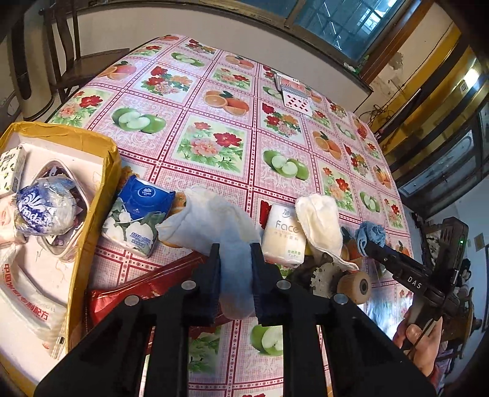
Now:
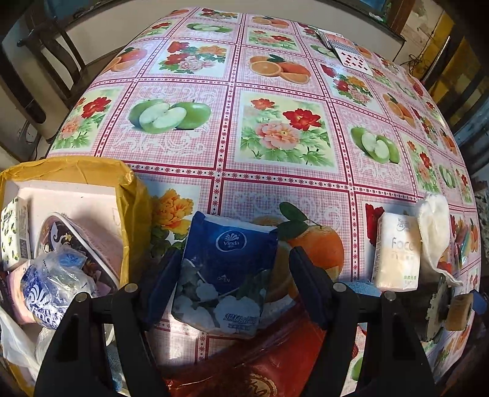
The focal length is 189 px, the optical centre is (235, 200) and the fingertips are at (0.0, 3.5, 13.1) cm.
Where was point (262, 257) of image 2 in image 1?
[161, 205]
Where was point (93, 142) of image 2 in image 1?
[84, 125]
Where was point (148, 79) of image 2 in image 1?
[131, 92]
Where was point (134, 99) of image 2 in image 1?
[118, 104]
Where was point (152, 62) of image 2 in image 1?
[137, 79]
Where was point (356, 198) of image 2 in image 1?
[253, 195]
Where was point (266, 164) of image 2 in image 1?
[190, 163]
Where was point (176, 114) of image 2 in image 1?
[143, 121]
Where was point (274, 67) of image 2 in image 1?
[221, 101]
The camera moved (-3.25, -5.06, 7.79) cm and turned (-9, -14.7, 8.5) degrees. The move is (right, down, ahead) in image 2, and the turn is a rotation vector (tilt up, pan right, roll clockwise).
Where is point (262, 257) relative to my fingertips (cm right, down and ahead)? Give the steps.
Match in image 1: (161, 205)
Lens distortion: small
With the camera's turn undone = (161, 205) rotated by (9, 14.7, -8.5) degrees = (212, 183)
Shift in y = 183 - 257 = -74 px
Pixels from centre = 183 - 200 = -17 px
Depth = (focal length * move down - pixels from centre * move ahead) / shift = (189 * (-5.06) - (-17) * 7.79) / (-74) = (-956.34 - (-132.43)) / (-74) = -823.91 / (-74) = 11.1 cm
Right of the camera: about 1.7 cm
Down from the camera: about 3.5 cm
From the fingertips = (right, down, depth) - fingertips = (1.7, 3.5, 11.1) - (0.0, 3.5, 13.1) = (1.7, 0.0, -2.0) cm
Would closing now pinch that exact spot? yes
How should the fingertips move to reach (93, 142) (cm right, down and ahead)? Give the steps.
Match in image 1: (84, 125)
Lens distortion: too large to triangulate
Depth: about 14.9 cm
Right of the camera: about -14.8 cm
Down from the camera: about -6.0 cm
From the fingertips = (right, down, depth) - fingertips = (-14.8, -6.0, 14.9) - (0.0, 3.5, 13.1) = (-14.8, -9.5, 1.8) cm
Would closing now pinch that exact spot? no
